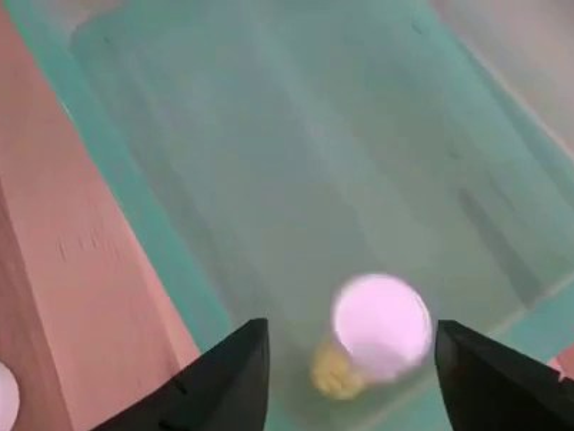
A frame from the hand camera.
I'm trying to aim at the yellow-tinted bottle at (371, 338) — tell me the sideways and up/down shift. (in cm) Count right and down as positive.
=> (0.3, 0.3)
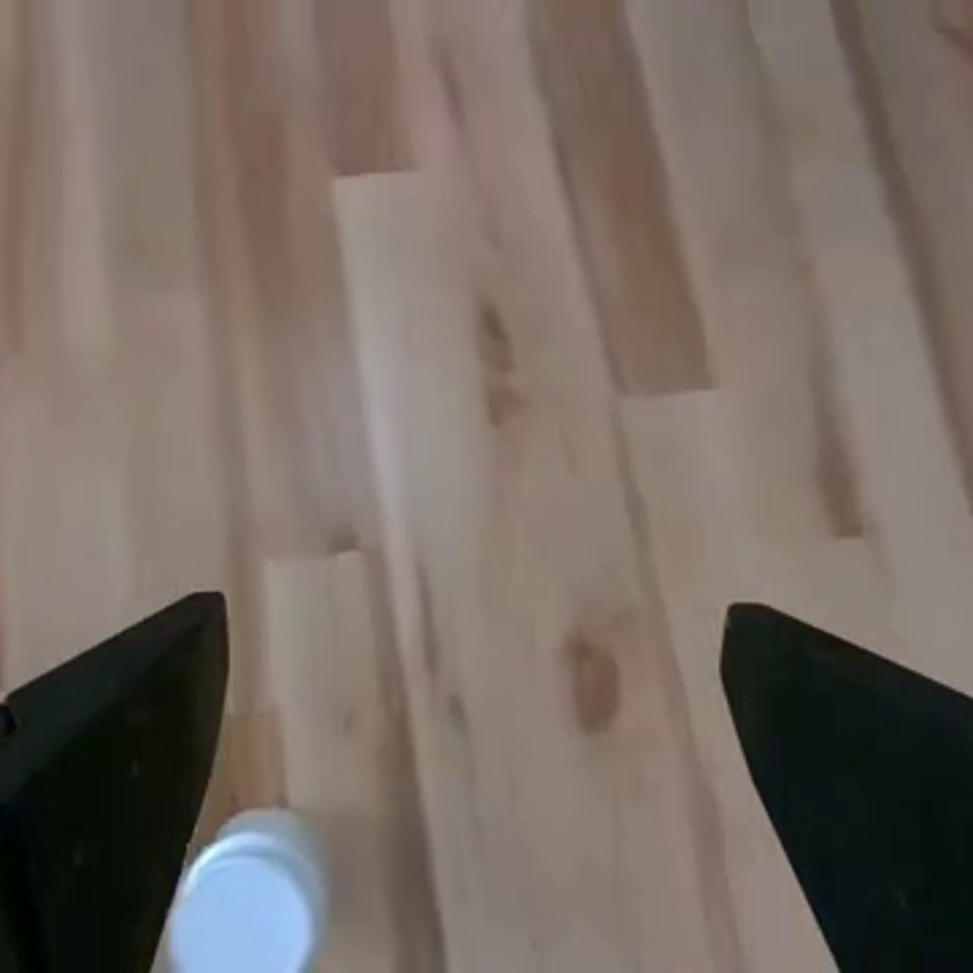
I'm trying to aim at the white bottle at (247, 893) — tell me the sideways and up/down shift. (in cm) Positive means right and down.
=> (-5.2, 11.6)
